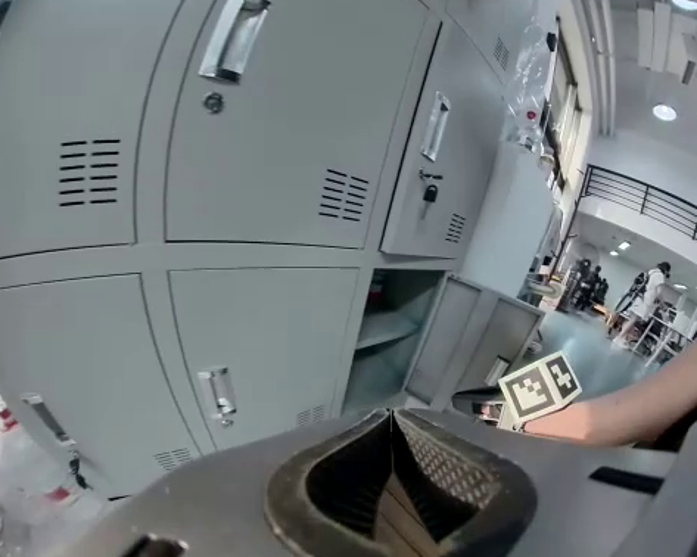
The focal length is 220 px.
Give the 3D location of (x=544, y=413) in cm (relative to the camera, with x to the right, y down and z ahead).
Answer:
(22.8, 15.7, 17.2)

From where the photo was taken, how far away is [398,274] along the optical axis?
0.696 metres

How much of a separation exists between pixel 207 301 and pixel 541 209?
3.166 ft

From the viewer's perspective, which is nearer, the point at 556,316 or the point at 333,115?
the point at 333,115

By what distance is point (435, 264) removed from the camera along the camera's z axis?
474 mm

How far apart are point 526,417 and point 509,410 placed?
0.027m

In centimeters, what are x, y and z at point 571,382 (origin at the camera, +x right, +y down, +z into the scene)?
(26.8, 12.2, 17.2)

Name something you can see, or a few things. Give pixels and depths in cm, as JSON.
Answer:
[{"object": "handle", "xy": [215, 392], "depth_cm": 29.8}]

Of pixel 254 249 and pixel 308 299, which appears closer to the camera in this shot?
pixel 254 249

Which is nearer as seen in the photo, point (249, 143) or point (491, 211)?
point (249, 143)

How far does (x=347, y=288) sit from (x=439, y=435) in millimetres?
304

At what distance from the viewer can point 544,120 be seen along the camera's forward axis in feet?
6.041

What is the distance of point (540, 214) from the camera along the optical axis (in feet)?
2.015

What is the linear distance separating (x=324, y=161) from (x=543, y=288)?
116.0 centimetres

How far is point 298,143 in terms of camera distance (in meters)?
0.242

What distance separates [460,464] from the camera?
51 millimetres

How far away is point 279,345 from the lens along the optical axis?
1.094ft

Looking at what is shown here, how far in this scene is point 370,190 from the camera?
1.042 feet
